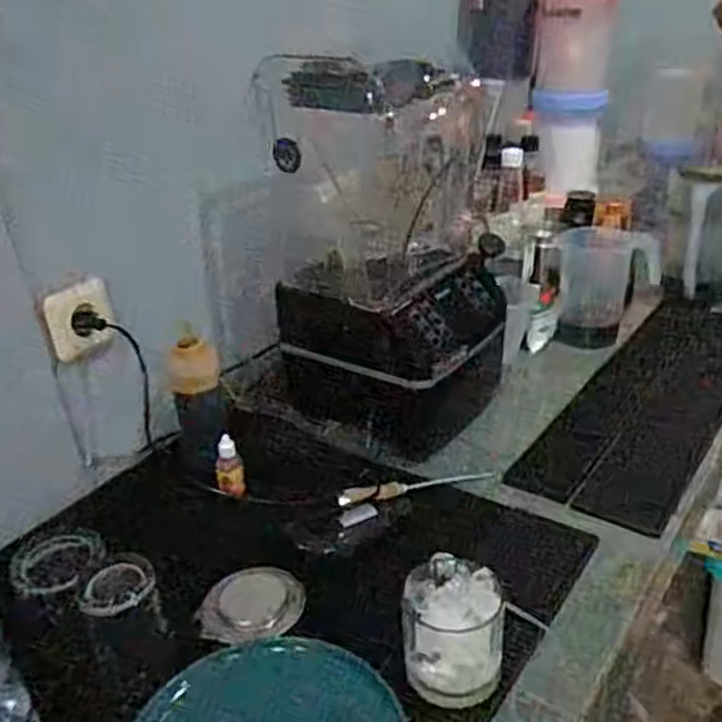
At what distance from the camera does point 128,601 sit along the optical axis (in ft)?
1.923

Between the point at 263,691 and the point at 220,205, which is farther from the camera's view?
the point at 220,205

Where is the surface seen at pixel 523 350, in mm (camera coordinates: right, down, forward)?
(265, -16, 1221)

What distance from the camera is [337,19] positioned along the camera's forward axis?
52.21 inches

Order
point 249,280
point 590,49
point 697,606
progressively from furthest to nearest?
point 697,606
point 590,49
point 249,280

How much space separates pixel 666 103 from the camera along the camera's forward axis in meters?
1.817

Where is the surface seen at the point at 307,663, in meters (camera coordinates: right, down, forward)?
(-0.044, 0.250, 0.620)

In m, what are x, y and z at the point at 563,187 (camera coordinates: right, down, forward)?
(0.382, -0.327, 1.414)

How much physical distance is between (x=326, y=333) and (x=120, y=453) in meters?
0.322

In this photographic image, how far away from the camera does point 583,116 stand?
1.366 m

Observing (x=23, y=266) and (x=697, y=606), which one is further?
(x=697, y=606)

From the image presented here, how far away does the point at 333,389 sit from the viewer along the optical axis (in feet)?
3.400

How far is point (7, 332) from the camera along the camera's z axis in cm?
78.9

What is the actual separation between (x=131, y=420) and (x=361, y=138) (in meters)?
0.485

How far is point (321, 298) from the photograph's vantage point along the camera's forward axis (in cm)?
100.3

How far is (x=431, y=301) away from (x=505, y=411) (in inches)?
9.38

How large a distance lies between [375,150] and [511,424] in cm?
42.8

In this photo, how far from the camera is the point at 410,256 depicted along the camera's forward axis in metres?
0.968

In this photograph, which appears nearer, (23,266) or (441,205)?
(23,266)

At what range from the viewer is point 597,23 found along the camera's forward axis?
131.2cm

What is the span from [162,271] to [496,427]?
1.686 feet

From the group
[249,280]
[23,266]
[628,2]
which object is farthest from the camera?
[628,2]

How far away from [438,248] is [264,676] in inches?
22.76
